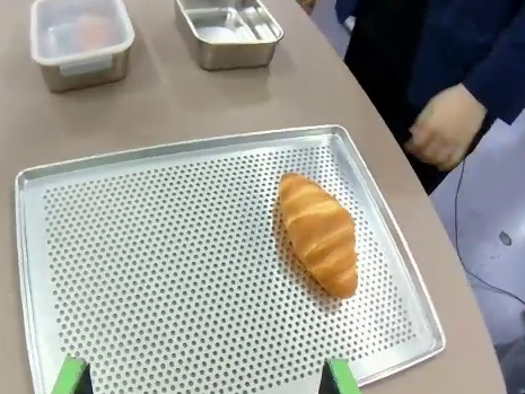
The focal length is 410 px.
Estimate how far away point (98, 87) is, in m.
0.499
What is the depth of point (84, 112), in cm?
47.8
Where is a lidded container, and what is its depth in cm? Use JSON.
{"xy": [81, 35], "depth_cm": 49.4}
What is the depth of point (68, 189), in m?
0.424
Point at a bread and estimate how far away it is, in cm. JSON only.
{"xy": [317, 233], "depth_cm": 38.2}
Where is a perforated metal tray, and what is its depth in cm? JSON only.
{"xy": [160, 300], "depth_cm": 38.1}
